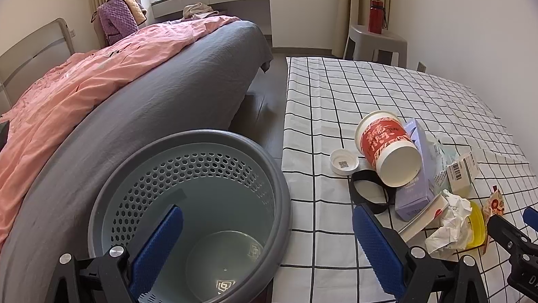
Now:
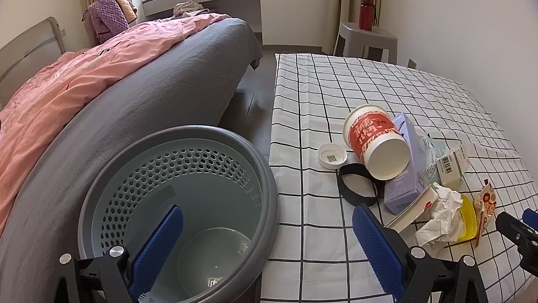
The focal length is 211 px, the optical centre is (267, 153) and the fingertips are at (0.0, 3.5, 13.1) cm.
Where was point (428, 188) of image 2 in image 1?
[439, 196]
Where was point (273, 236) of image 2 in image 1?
[286, 242]
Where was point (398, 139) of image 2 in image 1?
[410, 147]
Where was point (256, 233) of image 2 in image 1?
[269, 239]
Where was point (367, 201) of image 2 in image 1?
[376, 206]
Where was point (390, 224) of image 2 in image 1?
[401, 231]
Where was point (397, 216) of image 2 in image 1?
[407, 223]
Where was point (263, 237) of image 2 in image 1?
[275, 243]
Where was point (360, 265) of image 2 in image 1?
[369, 272]
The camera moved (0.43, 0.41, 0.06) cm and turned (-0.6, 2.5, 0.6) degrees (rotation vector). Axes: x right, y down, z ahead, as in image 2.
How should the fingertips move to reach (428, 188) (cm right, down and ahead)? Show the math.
Same point in image 1: (439, 196)
Lens distortion: too large to triangulate
Depth by eye ≈ 16.2 cm
Right of the camera ≈ 16.0 cm
Down from the camera ≈ 3.5 cm
From the fingertips = (right, down, depth) - fingertips = (16.0, 3.5, 16.2) - (0.0, 3.5, 13.1) = (16.0, 0.0, 3.1) cm
Between the fingers? no
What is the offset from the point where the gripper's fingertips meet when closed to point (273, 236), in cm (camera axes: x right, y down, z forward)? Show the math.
Same point in image 1: (286, 242)
Lens distortion: small
Without the rotation = (286, 242) rotated by (0.6, -2.5, -0.6) degrees = (278, 239)
Shift in x = 278 - 273 = 5 px, too small to triangulate
Depth by eye ≈ 18.4 cm
Right of the camera ≈ 0.6 cm
Down from the camera ≈ 7.7 cm
From the fingertips = (right, down, depth) - fingertips = (0.6, 7.7, 18.4) - (0.0, 3.5, 13.1) = (0.6, 4.2, 5.3) cm
Between the fingers? no
